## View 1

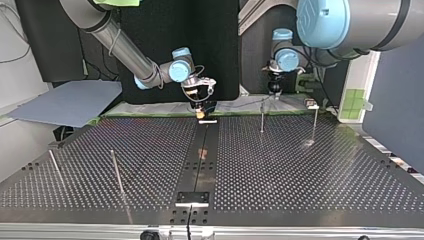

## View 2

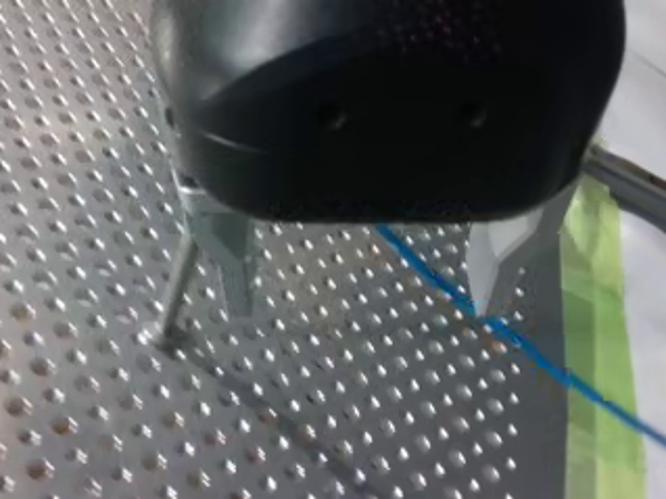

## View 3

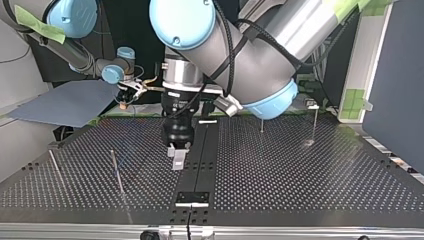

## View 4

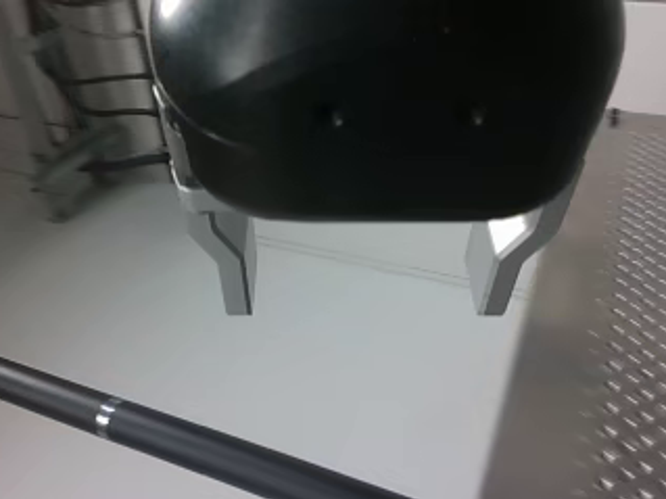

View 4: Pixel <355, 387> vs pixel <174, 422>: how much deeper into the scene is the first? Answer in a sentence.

That's about 902 mm.

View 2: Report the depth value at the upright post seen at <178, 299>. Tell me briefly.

Around 280 mm.

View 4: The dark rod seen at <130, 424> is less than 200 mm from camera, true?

nope

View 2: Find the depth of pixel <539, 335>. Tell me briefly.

Looks like 399 mm.

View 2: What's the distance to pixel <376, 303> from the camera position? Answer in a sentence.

It's roughly 365 mm from the lens.

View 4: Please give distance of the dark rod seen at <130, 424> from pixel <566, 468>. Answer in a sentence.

I get 283 mm.

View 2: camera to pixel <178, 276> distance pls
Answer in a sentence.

It's about 266 mm away.

